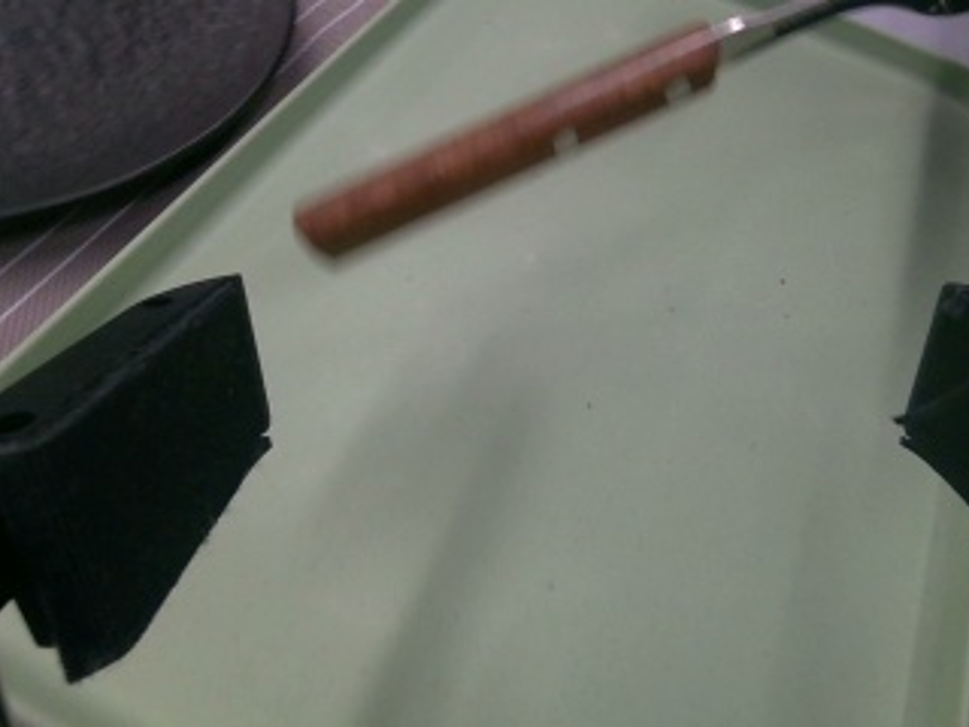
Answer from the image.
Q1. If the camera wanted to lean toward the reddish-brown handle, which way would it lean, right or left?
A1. right

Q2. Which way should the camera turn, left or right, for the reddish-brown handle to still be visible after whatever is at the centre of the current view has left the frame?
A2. right

